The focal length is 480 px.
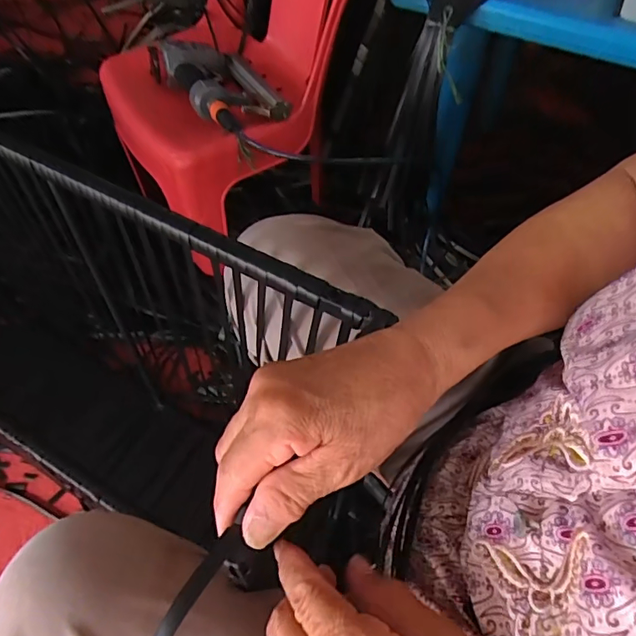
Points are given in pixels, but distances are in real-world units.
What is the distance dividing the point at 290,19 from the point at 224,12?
0.143m

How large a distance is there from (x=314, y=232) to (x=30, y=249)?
83.4cm

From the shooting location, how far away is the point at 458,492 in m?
0.302

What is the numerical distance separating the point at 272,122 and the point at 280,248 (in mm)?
425

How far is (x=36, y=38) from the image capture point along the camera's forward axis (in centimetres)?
152.8

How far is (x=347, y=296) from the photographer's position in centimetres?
34.4

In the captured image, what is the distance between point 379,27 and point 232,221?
1.504 ft

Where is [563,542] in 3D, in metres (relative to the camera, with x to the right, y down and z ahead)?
(0.104, 0.095, 0.204)

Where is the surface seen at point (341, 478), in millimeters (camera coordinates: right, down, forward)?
(11, 76, 229)

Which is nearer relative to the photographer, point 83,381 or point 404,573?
point 404,573

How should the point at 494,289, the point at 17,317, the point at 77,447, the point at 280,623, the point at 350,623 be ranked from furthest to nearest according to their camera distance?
the point at 17,317 → the point at 77,447 → the point at 494,289 → the point at 280,623 → the point at 350,623

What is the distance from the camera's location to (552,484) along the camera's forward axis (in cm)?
22.6

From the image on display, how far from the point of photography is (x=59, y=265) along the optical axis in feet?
3.255

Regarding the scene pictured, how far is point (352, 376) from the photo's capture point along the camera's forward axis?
0.784 ft

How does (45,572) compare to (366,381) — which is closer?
(366,381)

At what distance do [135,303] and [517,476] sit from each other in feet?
2.566

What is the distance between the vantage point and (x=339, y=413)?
227 millimetres

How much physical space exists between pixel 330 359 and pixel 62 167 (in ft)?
1.061

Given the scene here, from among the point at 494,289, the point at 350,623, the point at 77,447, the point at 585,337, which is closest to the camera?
the point at 350,623

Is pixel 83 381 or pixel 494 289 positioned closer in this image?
pixel 494 289

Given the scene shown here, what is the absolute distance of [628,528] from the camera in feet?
0.573

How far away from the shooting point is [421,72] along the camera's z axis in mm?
699

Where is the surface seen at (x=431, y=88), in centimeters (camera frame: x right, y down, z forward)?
(16.4, -33.0, 69.7)
